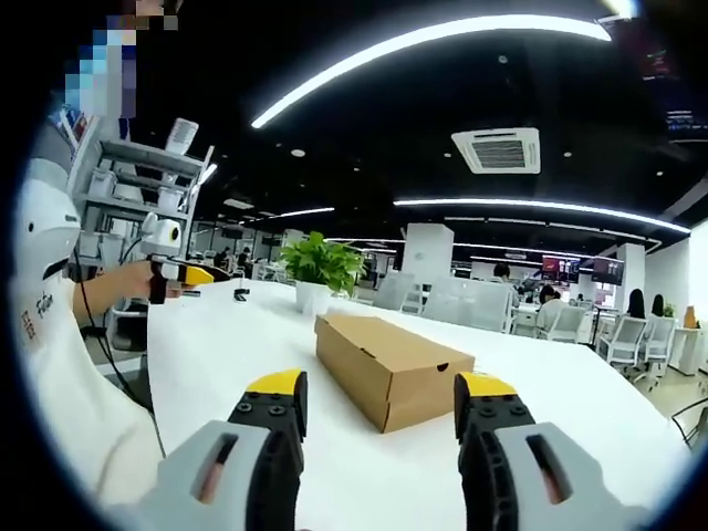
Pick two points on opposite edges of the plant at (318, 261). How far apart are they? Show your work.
Actual size ~ 31.0 cm
Edges: (287, 247), (354, 278)
Apparent size = sqrt((354 - 287)**2 + (278 - 247)**2) = 74 px
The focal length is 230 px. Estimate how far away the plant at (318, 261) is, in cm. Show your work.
Depth = focal length * actual size / apparent size = 230 * 31.0 / 74 = 96.4 cm
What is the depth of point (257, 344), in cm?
47.4
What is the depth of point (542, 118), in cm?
153.8
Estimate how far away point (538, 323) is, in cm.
220.5
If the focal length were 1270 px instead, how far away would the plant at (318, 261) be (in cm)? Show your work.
Depth = focal length * actual size / apparent size = 1270 * 31.0 / 74 = 532.0 cm
